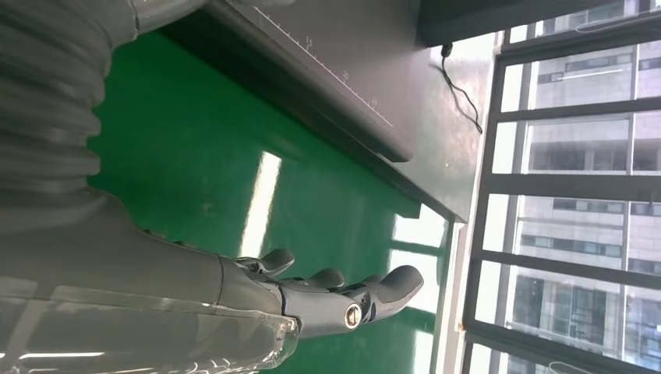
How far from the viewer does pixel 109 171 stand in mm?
220

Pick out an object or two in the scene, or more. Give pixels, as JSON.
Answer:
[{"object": "belt", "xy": [195, 156]}]

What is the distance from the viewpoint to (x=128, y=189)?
0.230m
